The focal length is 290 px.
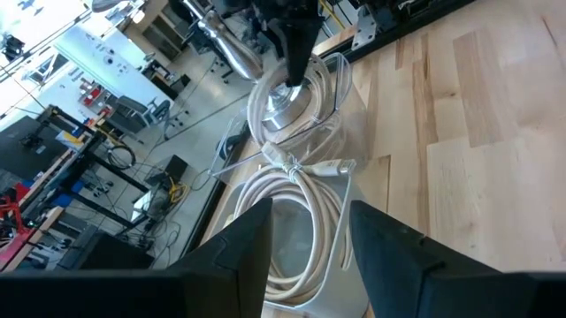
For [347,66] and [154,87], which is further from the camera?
[154,87]

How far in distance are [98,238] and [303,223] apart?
2.836 meters

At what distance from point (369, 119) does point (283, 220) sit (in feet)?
0.649

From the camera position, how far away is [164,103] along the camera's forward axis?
567.4 centimetres

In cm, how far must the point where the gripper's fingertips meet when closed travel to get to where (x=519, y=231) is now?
21.2

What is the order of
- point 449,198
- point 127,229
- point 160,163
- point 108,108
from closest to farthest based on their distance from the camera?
point 449,198 → point 127,229 → point 160,163 → point 108,108

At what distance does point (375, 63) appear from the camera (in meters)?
0.523

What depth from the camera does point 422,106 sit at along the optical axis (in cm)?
38.0

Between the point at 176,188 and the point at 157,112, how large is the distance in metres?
2.504

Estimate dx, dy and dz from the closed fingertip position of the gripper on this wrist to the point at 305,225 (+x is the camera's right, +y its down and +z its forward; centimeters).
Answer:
(1.6, 6.5, 26.8)

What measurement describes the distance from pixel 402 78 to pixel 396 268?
436 millimetres

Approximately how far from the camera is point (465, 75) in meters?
0.367

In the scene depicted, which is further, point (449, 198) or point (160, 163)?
point (160, 163)

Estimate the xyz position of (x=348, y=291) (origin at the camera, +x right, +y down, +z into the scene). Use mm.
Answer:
(53, 109, 241)

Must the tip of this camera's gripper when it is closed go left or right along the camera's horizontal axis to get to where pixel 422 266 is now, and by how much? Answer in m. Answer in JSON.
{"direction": "right", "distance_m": 0.019}

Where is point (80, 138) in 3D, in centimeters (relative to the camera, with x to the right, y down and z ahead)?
(-215.5, -25.1, 297.4)

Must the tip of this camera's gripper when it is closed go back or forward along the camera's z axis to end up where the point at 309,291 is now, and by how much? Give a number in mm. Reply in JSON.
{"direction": "forward", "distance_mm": 146}

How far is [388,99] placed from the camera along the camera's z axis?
0.435m

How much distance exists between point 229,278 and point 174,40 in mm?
6630

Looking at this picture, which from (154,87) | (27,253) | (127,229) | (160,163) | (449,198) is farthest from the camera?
(154,87)

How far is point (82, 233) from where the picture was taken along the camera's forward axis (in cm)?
277.5

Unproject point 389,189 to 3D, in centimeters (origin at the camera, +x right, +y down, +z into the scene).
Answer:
(12.0, 3.1, 33.0)

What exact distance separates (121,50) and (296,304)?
6.315 m

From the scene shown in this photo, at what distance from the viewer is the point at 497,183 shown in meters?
0.258

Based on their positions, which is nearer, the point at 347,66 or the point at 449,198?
the point at 449,198

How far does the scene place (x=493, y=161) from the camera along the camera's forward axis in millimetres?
273

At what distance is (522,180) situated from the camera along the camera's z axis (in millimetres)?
246
